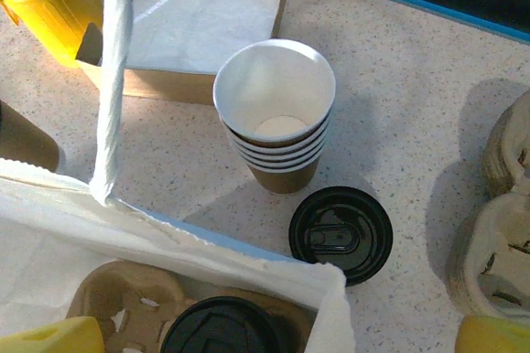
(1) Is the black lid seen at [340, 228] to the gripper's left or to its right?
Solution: Right, that's it.
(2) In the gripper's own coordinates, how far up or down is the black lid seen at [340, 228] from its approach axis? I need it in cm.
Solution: In the tool frame, the vertical correction needed to align with the black lid seen at [340, 228] is 9.7 centimetres down.
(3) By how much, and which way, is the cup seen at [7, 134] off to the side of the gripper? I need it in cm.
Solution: Roughly 21.4 centimetres left for the cup seen at [7, 134].
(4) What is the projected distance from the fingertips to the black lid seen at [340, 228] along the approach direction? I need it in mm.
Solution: Roughly 221 millimetres.
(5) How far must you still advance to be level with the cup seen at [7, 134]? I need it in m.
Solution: About 0.209 metres, forward only.
